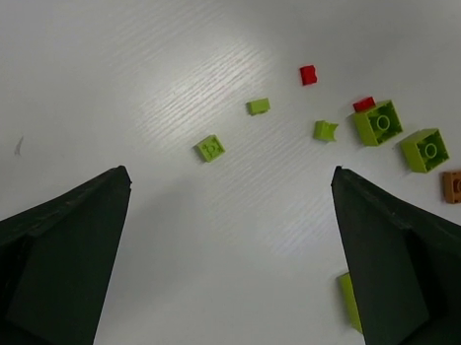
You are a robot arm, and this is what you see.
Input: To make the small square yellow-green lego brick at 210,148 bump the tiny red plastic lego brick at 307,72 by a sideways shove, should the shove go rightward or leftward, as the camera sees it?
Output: rightward
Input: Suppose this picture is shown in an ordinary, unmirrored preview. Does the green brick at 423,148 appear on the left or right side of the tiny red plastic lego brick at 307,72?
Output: right
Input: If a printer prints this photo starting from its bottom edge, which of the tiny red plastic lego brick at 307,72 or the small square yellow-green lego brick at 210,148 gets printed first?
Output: the small square yellow-green lego brick
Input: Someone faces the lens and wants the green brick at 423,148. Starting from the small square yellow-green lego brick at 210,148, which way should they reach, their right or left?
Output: left
